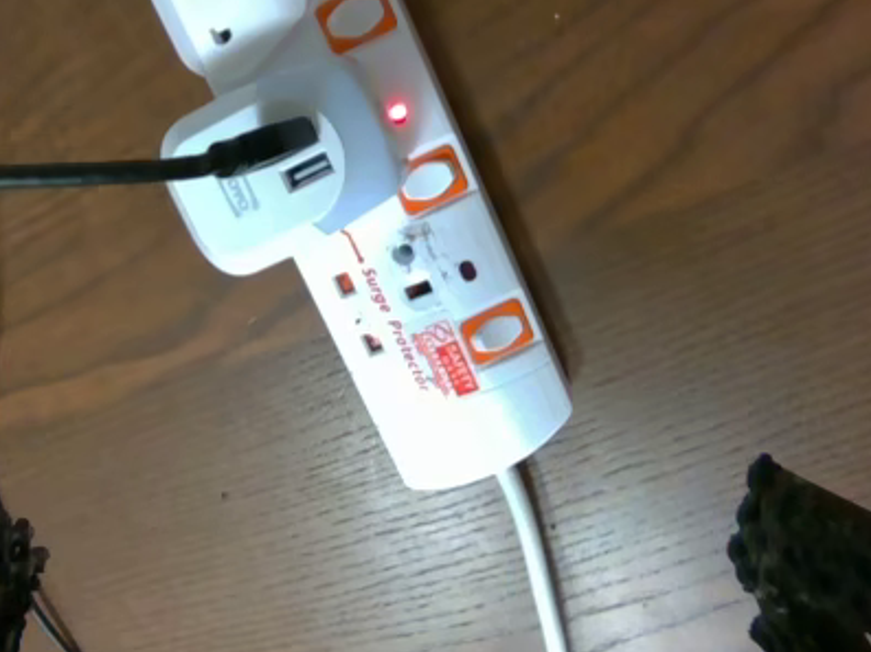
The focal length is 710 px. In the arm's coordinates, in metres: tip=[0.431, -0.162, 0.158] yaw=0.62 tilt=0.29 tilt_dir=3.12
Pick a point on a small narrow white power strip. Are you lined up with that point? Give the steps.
Small narrow white power strip: at (277, 1)
Going straight down, the gripper lands at: (461, 285)
Error right in the picture ≈ -0.058 m
Error up in the picture ≈ 0.087 m
Picture right, in the arm's axes = (cos(yaw), sin(yaw)) = (cos(0.62), sin(0.62)) = (0.814, 0.581)
Picture up, in the arm's axes = (-sin(yaw), cos(yaw)) = (-0.581, 0.814)
Move = error right * picture right + error up * picture up = -0.058 * (0.814, 0.581) + 0.087 * (-0.581, 0.814) = (-0.098, 0.037) m
Target = tip + move = (0.431, -0.162) + (-0.098, 0.037) = (0.333, -0.125) m
Distance to move = sqrt((-0.098)^2 + 0.037^2) = 0.105 m
Lined up (within 0.02 m)? 0.105 >= 0.02, so no
